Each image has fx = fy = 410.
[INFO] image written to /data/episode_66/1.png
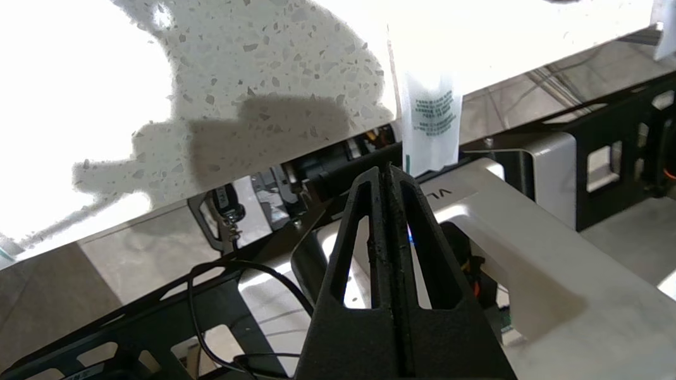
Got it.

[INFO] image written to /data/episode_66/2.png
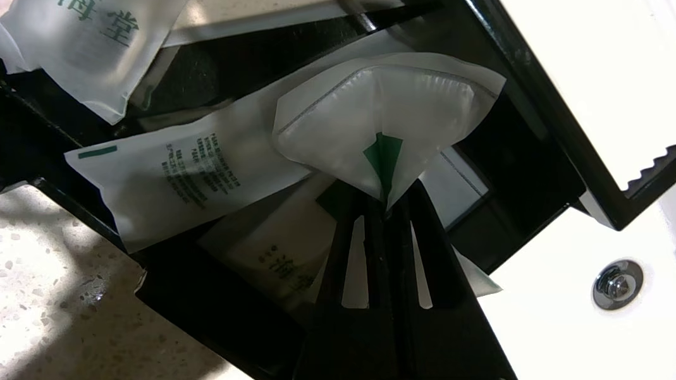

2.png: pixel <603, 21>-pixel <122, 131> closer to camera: pixel <603, 21>
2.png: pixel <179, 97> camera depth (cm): 14.6
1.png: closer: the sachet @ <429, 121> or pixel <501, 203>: sachet @ <429, 121>
